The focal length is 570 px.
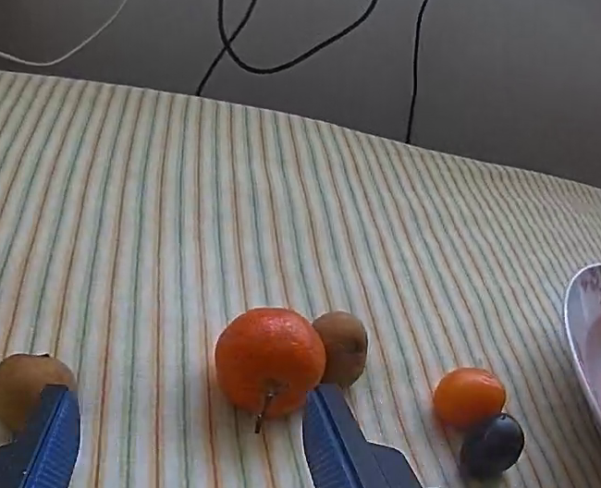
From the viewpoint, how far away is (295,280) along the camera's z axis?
0.821ft

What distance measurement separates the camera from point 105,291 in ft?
0.69

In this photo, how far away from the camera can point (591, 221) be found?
0.39m

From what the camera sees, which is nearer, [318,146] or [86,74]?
[318,146]

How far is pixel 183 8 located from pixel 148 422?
357 millimetres

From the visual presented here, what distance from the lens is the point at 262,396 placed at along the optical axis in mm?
177

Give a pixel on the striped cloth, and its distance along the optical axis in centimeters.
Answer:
(165, 191), 26.7 centimeters

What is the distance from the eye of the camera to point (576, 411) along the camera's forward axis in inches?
9.25

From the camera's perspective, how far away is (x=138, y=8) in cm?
42.2

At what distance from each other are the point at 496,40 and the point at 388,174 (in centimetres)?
24.9

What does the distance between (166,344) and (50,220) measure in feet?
0.27

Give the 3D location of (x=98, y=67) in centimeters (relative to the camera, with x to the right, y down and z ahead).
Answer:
(-16.6, -15.1, 44.1)

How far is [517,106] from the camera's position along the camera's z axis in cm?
53.9

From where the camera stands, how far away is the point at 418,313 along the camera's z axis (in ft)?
0.84

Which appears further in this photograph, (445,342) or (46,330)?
(445,342)

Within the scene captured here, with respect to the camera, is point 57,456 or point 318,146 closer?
point 57,456

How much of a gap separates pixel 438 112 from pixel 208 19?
237 mm

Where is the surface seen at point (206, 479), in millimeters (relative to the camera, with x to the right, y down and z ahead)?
(-27, 73, 163)
